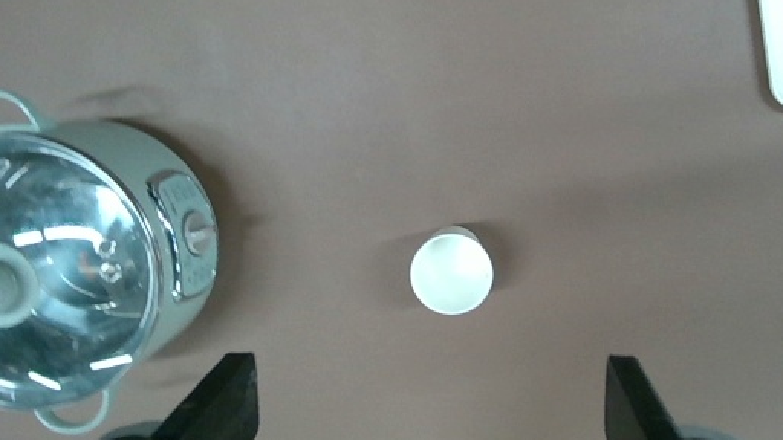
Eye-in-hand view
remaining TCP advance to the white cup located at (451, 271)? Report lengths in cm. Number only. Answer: 38.3
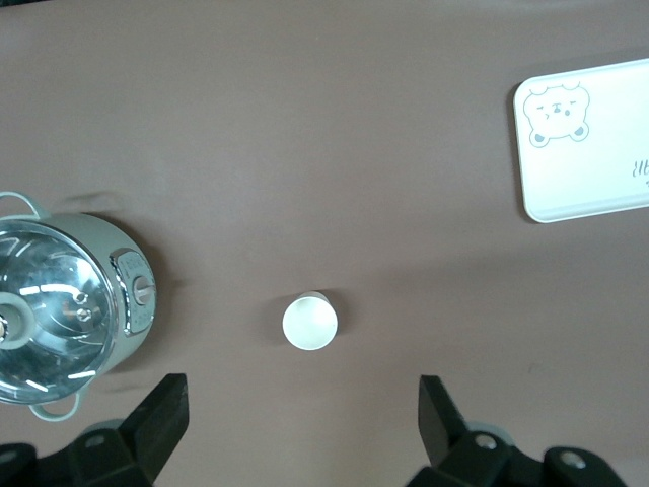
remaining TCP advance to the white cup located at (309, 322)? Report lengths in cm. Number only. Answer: 38.3
